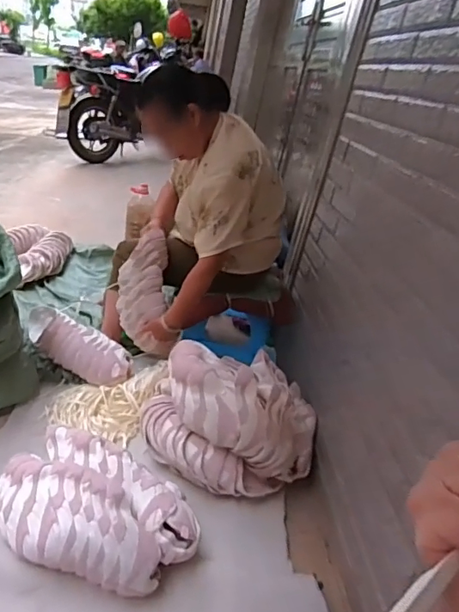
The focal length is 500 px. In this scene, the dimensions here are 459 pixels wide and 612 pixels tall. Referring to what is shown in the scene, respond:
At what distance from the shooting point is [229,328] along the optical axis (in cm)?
212.8

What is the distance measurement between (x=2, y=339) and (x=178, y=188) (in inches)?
29.39

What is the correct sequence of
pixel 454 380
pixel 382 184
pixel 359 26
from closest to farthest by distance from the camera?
pixel 454 380, pixel 382 184, pixel 359 26

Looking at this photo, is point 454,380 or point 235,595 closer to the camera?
point 454,380

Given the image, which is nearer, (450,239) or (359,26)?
(450,239)

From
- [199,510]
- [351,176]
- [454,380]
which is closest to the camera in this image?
[454,380]

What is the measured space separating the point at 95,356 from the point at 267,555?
73.3cm

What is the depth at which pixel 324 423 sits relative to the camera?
1381mm

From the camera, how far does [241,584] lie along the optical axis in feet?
3.430

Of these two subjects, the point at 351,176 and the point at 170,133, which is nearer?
the point at 170,133

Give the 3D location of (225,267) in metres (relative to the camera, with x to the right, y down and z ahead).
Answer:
(-0.027, -0.117, 1.534)

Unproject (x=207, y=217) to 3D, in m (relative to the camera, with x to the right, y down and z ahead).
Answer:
(-0.073, -0.245, 1.389)

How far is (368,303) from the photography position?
1274 mm

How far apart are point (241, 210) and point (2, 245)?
0.707 meters

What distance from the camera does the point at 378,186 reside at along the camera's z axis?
131.2cm

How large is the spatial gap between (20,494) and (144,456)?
39.0 centimetres

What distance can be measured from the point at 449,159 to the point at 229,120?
2.032 feet

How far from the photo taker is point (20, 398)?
55.48 inches

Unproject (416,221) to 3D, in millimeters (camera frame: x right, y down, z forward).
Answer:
(362, -172, 1100)

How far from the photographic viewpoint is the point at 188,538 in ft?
3.287

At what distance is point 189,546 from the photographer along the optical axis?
1001mm

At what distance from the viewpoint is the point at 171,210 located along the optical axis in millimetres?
1643

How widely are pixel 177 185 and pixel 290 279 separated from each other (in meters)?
0.576
